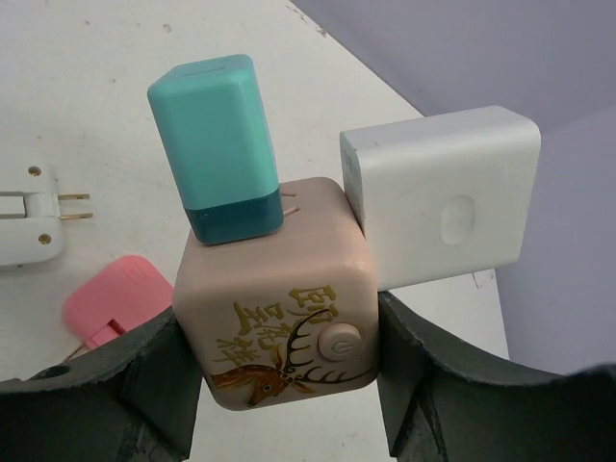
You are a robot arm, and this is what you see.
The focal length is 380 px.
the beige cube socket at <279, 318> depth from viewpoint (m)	0.102
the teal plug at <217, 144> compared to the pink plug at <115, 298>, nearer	teal plug
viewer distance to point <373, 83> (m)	0.550
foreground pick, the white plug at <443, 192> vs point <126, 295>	white plug at <443, 192>
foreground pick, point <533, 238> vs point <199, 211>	point <199, 211>
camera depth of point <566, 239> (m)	0.665
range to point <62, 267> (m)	0.217
